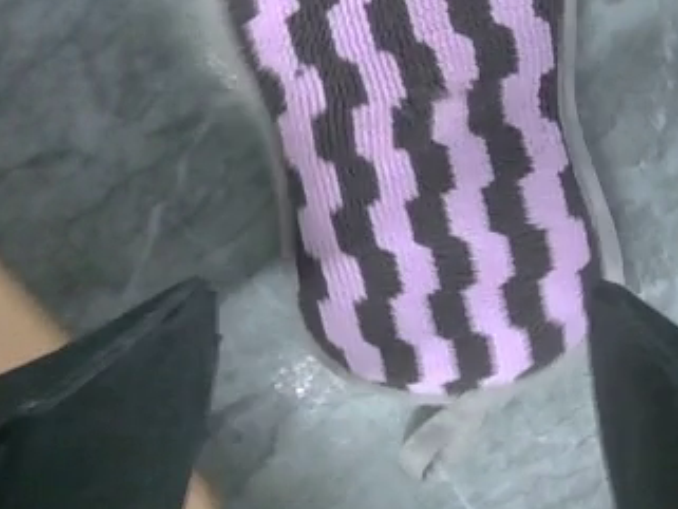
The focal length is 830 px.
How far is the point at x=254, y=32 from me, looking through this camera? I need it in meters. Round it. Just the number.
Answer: 0.22
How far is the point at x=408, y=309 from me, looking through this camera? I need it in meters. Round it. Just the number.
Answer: 0.24
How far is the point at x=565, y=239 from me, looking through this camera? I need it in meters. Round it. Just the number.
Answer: 0.22
